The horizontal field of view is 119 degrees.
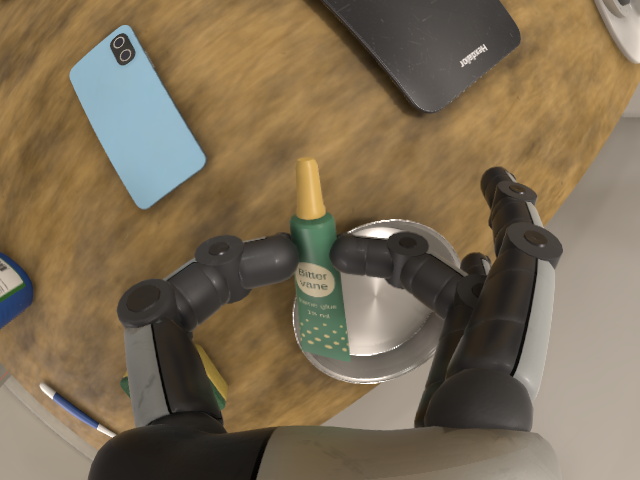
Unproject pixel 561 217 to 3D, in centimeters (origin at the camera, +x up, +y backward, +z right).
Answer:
(6.3, -67.5, 67.8)

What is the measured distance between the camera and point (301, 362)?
0.940 ft

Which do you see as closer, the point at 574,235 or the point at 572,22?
the point at 572,22

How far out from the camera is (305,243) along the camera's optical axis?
117mm

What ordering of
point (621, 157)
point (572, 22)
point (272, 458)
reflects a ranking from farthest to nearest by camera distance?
point (621, 157), point (572, 22), point (272, 458)

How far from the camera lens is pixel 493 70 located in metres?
0.241

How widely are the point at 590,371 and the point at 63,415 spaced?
842 mm

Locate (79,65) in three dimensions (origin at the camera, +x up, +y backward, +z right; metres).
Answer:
(0.152, -0.178, -0.210)

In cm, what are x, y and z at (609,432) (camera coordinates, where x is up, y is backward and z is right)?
(-30.4, -25.7, 45.7)

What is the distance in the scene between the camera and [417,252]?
0.105 metres

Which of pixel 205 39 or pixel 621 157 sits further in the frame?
pixel 621 157

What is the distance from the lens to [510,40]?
0.714 ft

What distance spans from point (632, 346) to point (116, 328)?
2.520 feet

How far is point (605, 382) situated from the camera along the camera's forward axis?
32.3 cm

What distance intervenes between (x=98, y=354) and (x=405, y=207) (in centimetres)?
34.8

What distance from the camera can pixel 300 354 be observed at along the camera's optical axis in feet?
0.931

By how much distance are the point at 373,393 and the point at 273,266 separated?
0.750 meters

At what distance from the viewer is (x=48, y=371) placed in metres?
0.248

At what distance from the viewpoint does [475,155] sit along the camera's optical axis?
0.854 feet

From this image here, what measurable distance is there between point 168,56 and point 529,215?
0.267 metres

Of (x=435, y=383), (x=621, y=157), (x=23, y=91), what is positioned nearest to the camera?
(x=435, y=383)

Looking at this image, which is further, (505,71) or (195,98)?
(505,71)

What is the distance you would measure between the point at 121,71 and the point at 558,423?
74.5 centimetres
